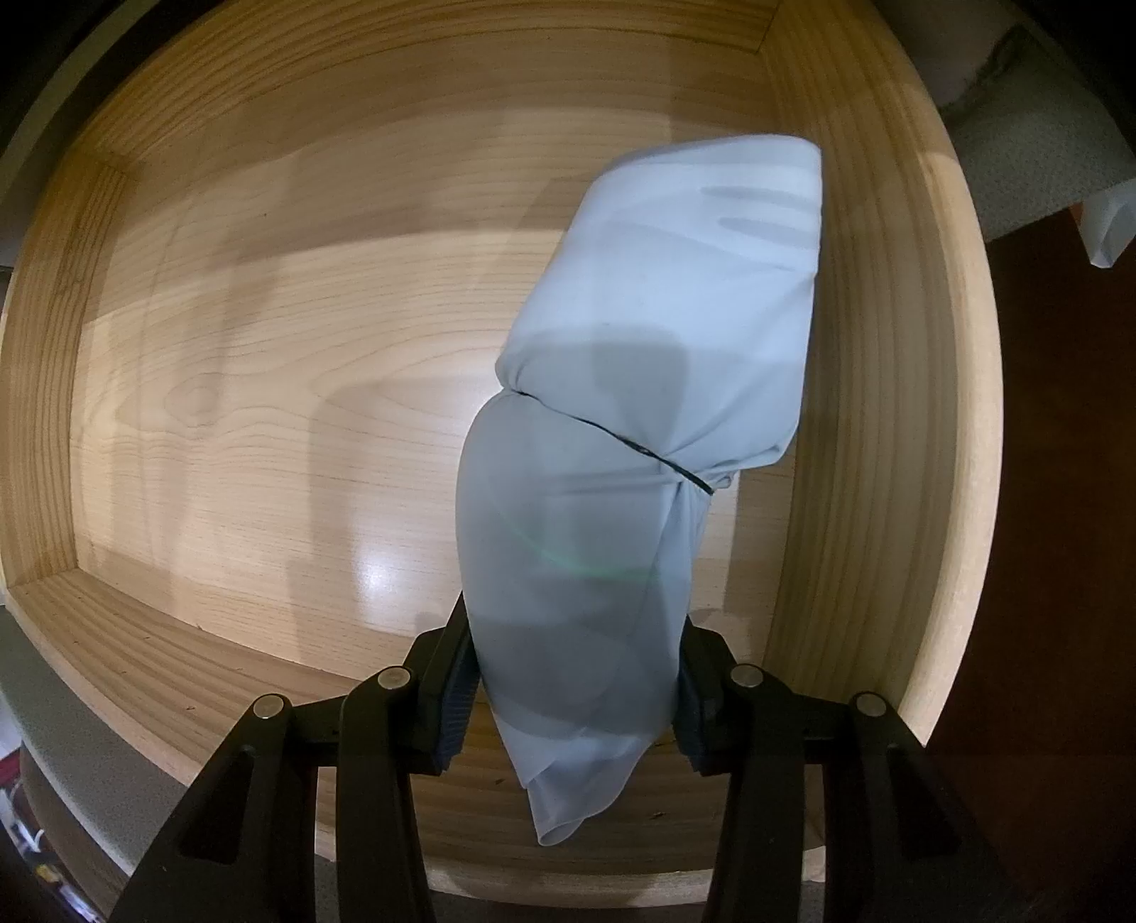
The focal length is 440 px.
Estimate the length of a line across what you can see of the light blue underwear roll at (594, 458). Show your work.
Actual size ~ 4.9 cm
Edges: (480, 410), (709, 508)
Apparent size = sqrt((709 - 480)**2 + (508 - 410)**2) = 249 px
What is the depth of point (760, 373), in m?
0.075
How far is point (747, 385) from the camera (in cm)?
7.5
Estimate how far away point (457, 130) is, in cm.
10.9
